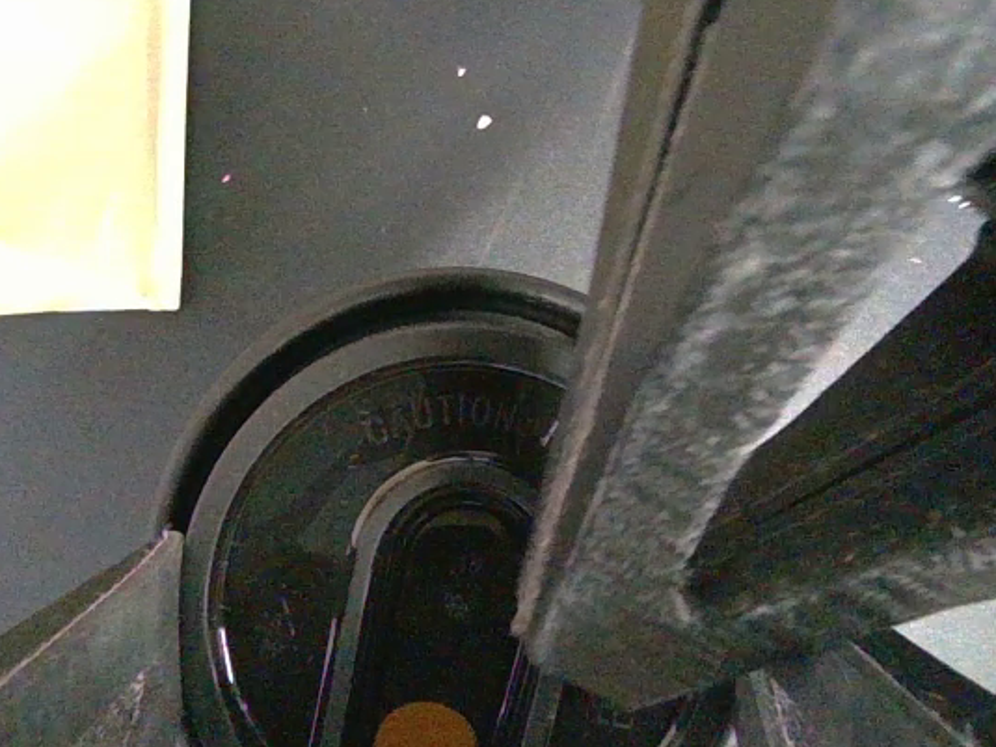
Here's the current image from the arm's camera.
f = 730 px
how much the gripper must go left-right, up-down and front-back for touching the cream paper bag at column 25, row 8? (Unit: mm) Digits only. Use signs: + is left and down and forward.
(135, -66, 170)

